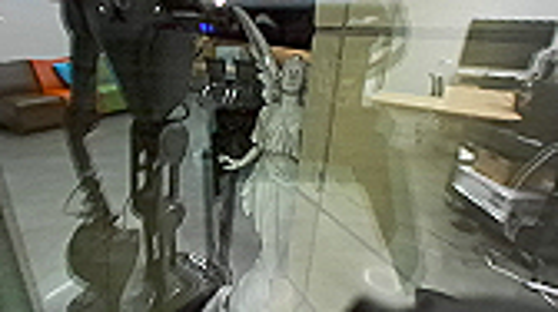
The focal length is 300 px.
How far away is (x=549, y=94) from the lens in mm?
318

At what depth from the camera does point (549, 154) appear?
313 mm

